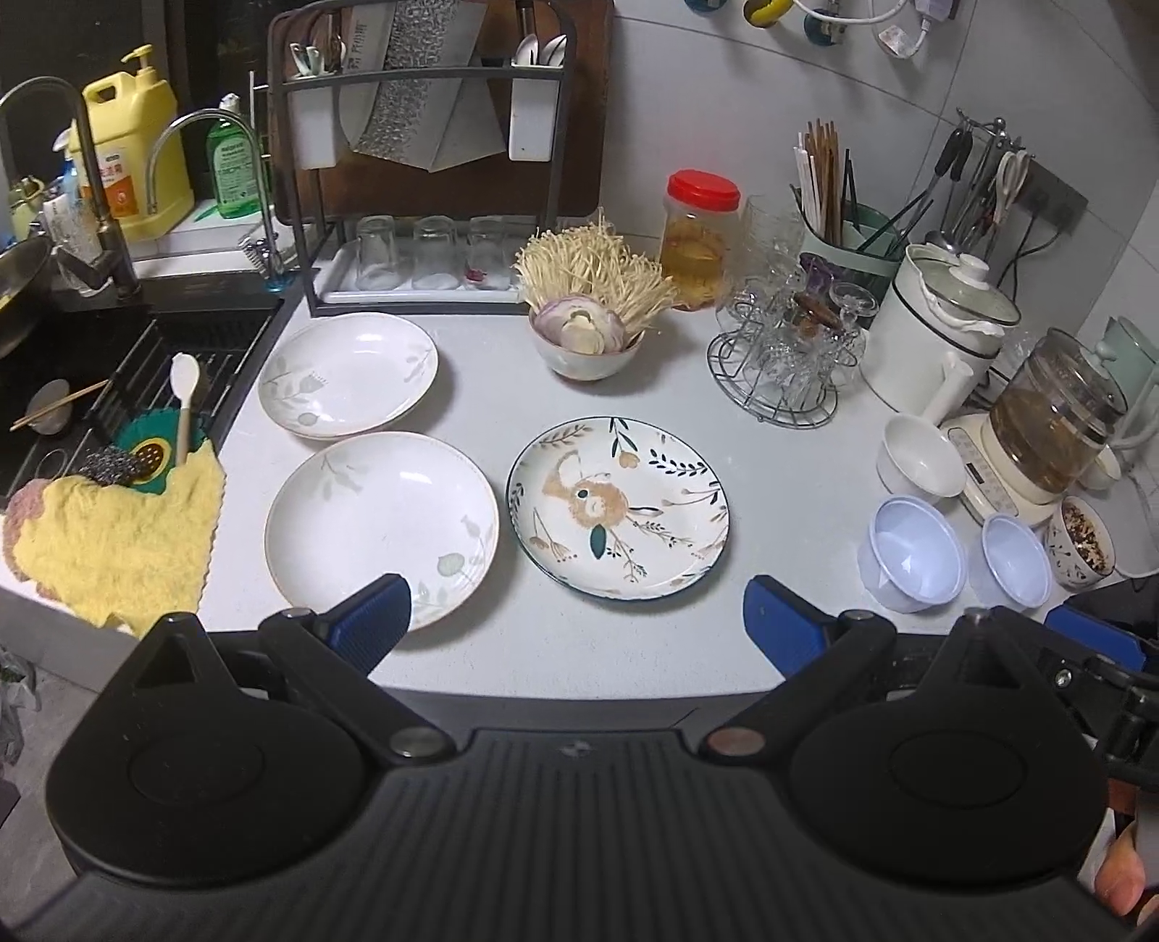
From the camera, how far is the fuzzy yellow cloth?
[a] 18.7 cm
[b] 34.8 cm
[b]
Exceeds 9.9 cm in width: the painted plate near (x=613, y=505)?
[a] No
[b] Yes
[b]
